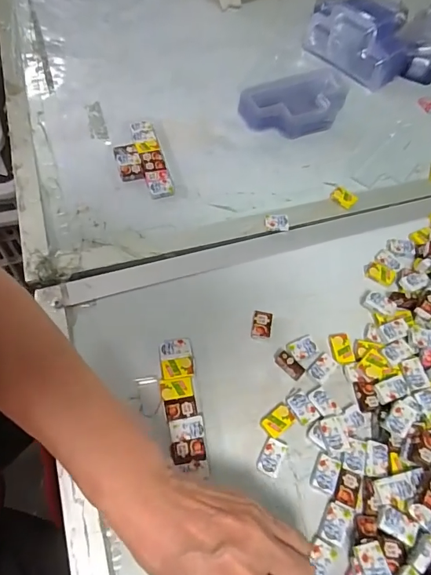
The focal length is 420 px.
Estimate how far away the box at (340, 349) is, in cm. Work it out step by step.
Edge pixels: (337, 333), (346, 365)
Physical size ≈ 2.9 cm
Size in pixels = √((346 - 337)² + (365 - 333)²) = 33 px
Distance from the camera = focal length × physical size / size in pixels = 420 × 2.9 / 33 = 36.9 cm
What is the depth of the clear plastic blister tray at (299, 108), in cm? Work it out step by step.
Edge pixels: (240, 115), (348, 87)
Physical size ≈ 14.0 cm
Size in pixels = √((348 - 240)² + (115 - 87)²) = 112 px
Distance from the camera = focal length × physical size / size in pixels = 420 × 14.0 / 112 = 52.5 cm
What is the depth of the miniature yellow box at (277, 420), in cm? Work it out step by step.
Edge pixels: (265, 432), (290, 409)
Physical size ≈ 2.7 cm
Size in pixels = √((290 - 265)² + (432 - 409)²) = 34 px
Distance from the camera = focal length × physical size / size in pixels = 420 × 2.7 / 34 = 33.4 cm
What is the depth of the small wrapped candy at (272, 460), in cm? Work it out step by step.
Edge pixels: (278, 440), (264, 474)
Physical size ≈ 2.9 cm
Size in pixels = √((278 - 264)² + (474 - 440)²) = 37 px
Distance from the camera = focal length × physical size / size in pixels = 420 × 2.9 / 37 = 32.9 cm
